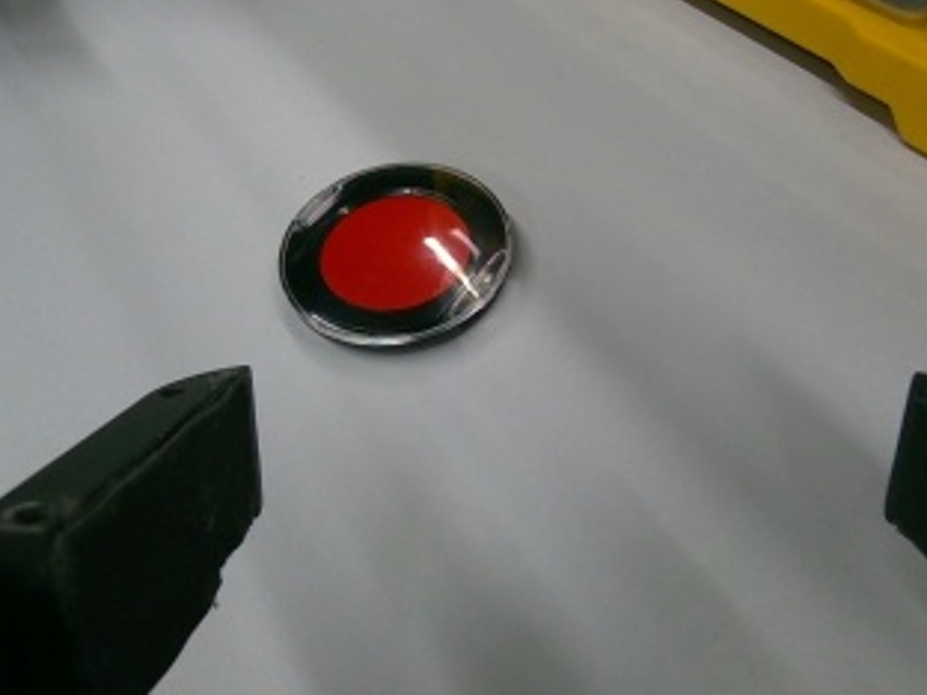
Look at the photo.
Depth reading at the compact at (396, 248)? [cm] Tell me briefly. Looks like 17 cm.
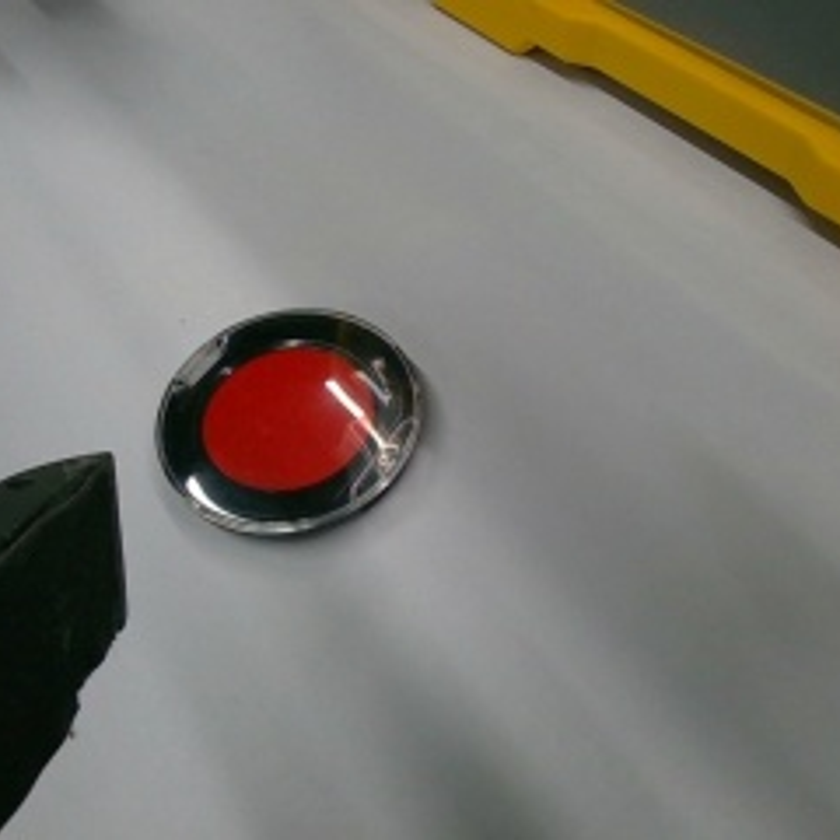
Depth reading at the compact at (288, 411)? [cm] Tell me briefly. Looks like 18 cm.
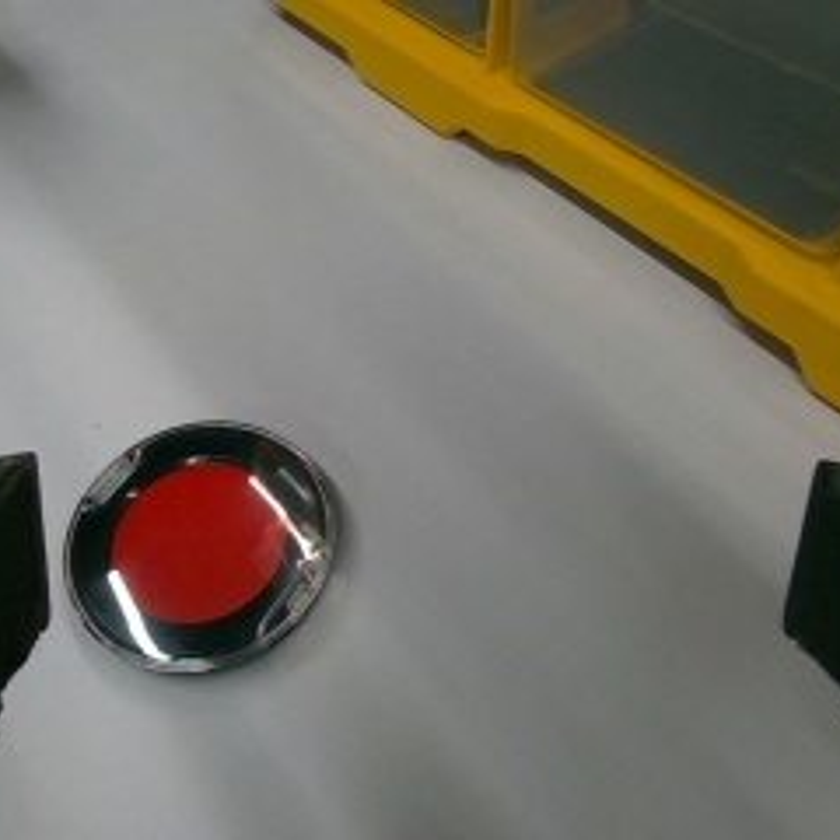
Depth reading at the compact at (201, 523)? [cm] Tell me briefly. Looks like 17 cm.
